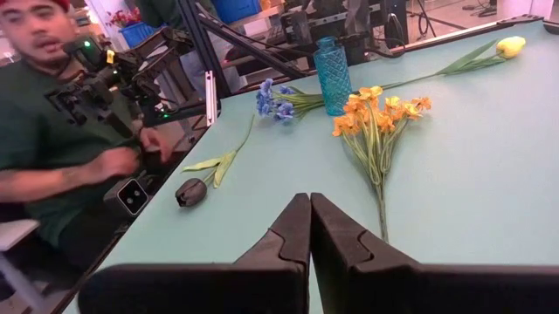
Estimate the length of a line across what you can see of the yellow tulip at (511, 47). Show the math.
Actual size: about 4.8 cm
Opposite edges: (497, 51), (524, 44)
Apparent size = sqrt((524 - 497)^2 + (51 - 44)^2) = 28 px
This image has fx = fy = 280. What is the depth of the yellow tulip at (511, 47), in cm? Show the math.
Depth = focal length * actual size / apparent size = 280 * 4.8 / 28 = 48.0 cm
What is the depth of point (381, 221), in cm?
28.4
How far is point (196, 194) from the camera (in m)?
0.393
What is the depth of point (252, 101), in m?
0.719
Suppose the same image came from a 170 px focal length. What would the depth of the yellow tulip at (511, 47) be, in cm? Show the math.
Depth = focal length * actual size / apparent size = 170 * 4.8 / 28 = 29.1 cm
